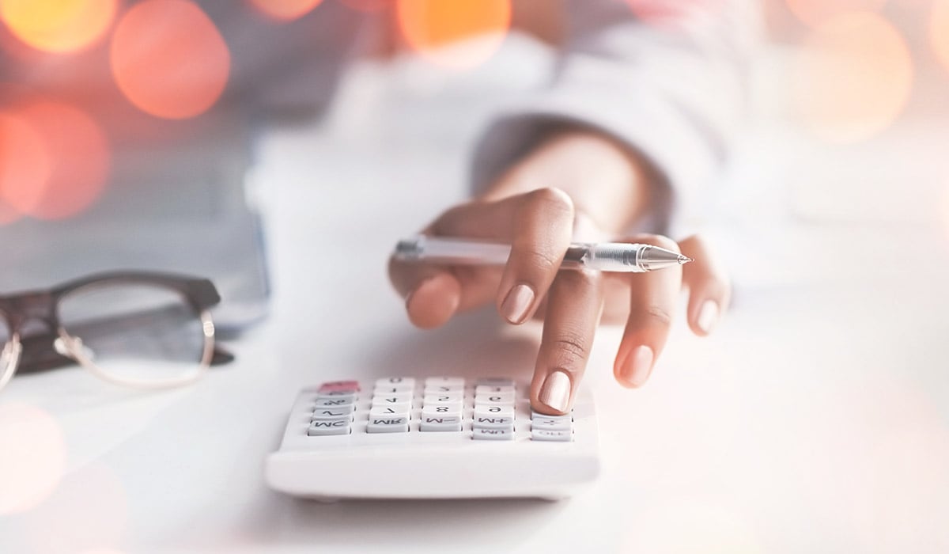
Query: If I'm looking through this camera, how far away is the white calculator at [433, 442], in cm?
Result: 37.1 cm
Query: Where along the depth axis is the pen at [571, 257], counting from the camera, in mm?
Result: 431 mm
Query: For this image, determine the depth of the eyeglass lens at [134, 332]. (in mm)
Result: 473 mm
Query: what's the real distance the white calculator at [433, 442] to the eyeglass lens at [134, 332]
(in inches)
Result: 6.3 in
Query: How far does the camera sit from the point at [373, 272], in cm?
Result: 55.2 cm
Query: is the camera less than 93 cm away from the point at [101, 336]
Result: Yes
